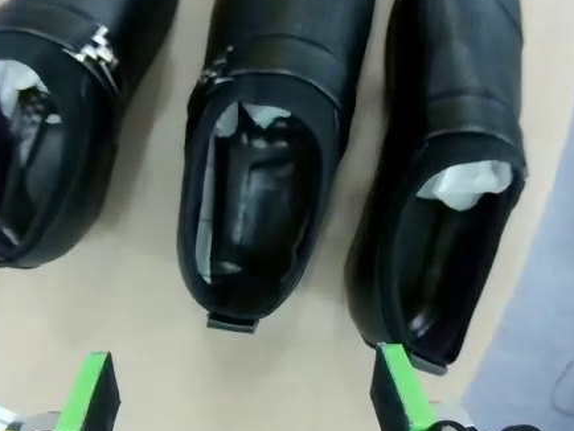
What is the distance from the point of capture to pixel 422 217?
27.7cm

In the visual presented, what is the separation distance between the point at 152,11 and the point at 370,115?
0.145 m

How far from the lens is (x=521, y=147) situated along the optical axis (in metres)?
0.212

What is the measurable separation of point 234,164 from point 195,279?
6.5cm

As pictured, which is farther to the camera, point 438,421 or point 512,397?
point 512,397

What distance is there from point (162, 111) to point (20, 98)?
0.088 m

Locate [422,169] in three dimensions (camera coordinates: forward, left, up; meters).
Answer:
(0.211, -0.061, 0.020)

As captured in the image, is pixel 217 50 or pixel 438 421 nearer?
pixel 438 421

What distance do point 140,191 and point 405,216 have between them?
0.169 metres

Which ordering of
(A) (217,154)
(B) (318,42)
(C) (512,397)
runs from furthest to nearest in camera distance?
(C) (512,397)
(A) (217,154)
(B) (318,42)

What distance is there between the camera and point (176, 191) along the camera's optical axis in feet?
0.985

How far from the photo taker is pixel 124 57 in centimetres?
22.4

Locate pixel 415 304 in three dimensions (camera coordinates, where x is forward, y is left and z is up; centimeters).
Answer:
(27.3, -7.6, -5.2)

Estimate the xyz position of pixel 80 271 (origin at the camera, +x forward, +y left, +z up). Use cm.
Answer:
(30.9, 14.2, -3.9)

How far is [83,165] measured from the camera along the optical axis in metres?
0.224

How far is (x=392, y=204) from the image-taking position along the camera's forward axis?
22.4cm

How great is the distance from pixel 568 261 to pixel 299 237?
1380 mm

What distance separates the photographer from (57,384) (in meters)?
0.330

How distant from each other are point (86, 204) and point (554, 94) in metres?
0.313

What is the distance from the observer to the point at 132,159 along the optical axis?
11.56 inches

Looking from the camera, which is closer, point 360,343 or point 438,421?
point 438,421

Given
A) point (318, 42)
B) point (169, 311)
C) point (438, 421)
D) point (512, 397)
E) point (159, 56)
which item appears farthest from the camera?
point (512, 397)

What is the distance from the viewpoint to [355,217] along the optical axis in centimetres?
30.9
